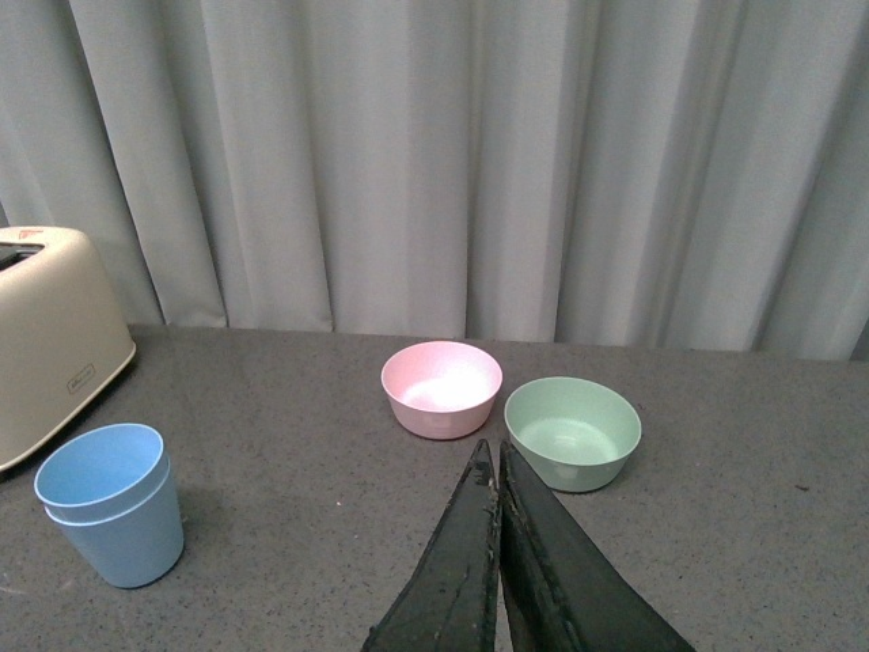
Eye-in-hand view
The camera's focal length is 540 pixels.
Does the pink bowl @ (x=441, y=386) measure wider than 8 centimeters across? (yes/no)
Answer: Yes
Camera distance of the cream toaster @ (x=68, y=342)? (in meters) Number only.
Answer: 0.535
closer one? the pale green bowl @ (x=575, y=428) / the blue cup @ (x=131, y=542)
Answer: blue cup
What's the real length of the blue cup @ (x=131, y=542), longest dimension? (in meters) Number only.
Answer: 0.116
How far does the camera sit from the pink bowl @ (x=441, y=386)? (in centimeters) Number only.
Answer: 59.7
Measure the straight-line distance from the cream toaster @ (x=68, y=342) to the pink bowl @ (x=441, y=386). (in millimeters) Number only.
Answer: 382
